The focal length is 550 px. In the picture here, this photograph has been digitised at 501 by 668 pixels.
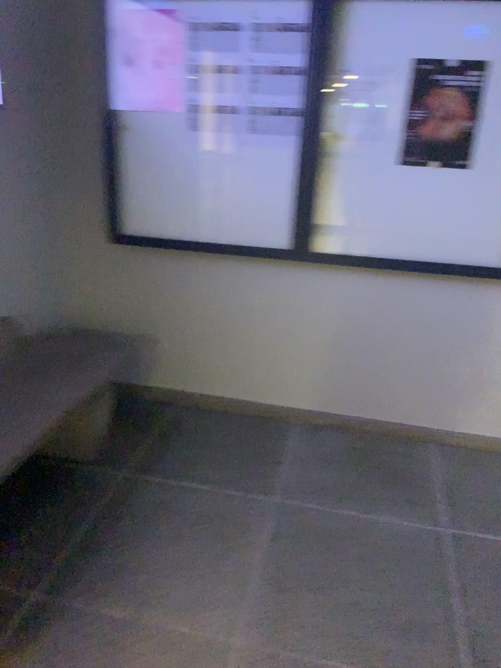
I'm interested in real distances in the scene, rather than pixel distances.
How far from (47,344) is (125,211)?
29.5 inches

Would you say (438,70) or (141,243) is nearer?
(438,70)

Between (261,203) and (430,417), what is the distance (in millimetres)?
1353

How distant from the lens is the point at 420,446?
9.00 ft

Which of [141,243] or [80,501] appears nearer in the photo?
[80,501]

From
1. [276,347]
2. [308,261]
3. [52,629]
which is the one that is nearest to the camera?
[52,629]

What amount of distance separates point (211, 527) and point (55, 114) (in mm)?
2011

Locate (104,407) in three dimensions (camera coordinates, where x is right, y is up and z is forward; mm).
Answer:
(-746, -413, 2840)

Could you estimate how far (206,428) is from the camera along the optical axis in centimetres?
282

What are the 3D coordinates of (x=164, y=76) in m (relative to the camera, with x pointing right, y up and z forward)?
(-0.38, 1.12, 2.47)

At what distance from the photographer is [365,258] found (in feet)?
8.44

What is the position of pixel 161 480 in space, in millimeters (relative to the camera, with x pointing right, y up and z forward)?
(-380, -666, 2396)

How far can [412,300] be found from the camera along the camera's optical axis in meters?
2.60

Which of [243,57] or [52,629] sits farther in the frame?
[243,57]

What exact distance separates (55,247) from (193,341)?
0.86m

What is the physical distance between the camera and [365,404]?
9.25ft

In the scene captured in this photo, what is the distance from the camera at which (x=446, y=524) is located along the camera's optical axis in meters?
2.21

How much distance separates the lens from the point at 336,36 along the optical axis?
2.29 m

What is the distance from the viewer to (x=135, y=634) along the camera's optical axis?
1676 millimetres

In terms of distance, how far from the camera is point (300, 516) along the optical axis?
7.25ft

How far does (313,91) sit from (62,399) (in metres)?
1.64

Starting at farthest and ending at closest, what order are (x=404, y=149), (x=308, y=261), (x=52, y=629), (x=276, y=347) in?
(x=276, y=347) → (x=308, y=261) → (x=404, y=149) → (x=52, y=629)

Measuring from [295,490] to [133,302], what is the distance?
1.27 meters
